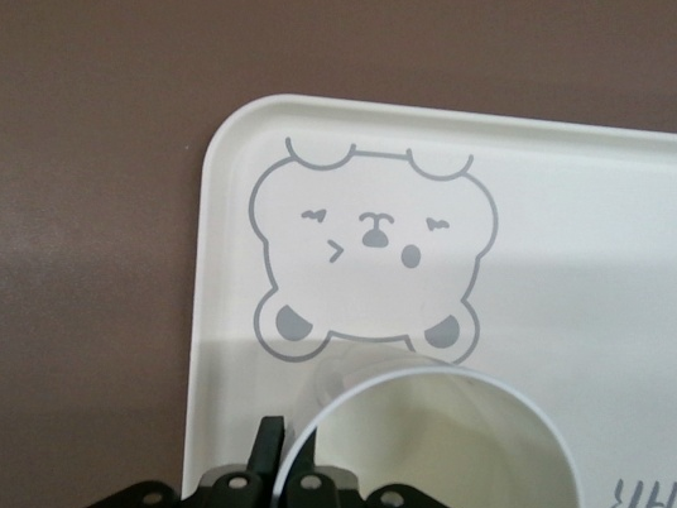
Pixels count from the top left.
Q1. Could you estimate how far the spot at (48,19) is from the camera in mm?
A1. 194

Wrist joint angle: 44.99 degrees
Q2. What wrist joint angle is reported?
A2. 44.99 degrees

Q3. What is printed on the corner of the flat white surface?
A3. A grey line drawing of a cartoon animal, upside down in this view, is printed there.

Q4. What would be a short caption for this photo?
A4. Gripper holding a cup over a tray

Q5. How far away does the bear drawing at (370,254) sit from the point where this was shot in mm?
A5. 203

Q6. Along the viewing direction, how far away is the white cup at (452,475) in mm?
A6. 189

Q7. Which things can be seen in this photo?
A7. A white tray with a grey cartoon print, a pale round cup, black gripper fingers and a brown surface are in view.

Q8. Report the depth value at the spot at (611,421). Use mm.
A8. 215

